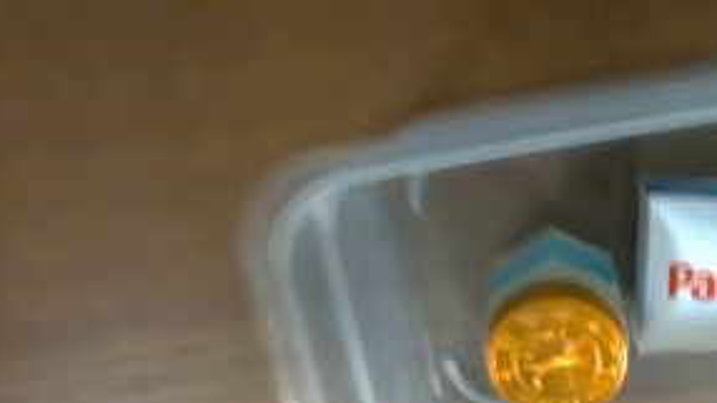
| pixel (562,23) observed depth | 25 cm |
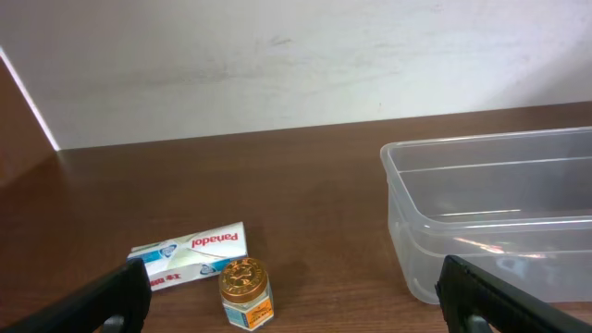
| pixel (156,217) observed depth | 41 cm |
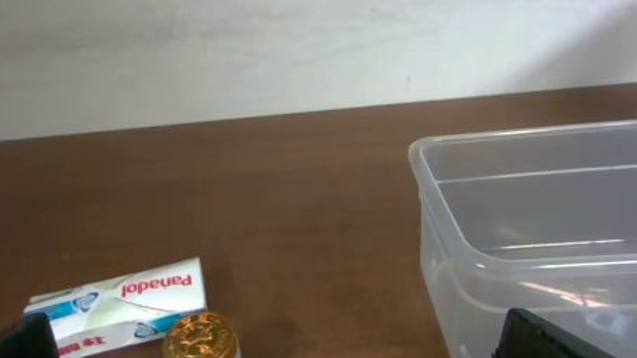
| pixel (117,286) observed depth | 30 cm |
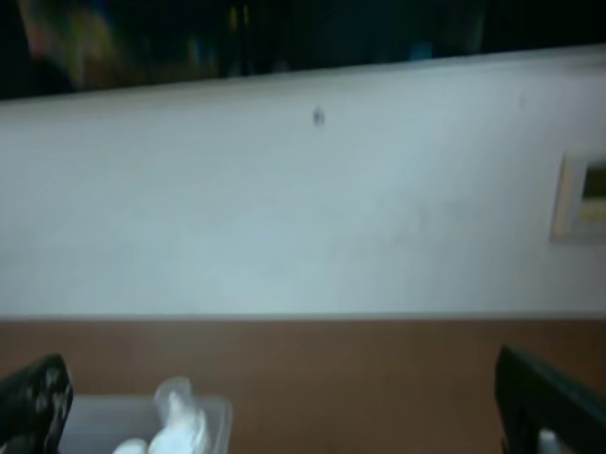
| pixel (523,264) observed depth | 69 cm |
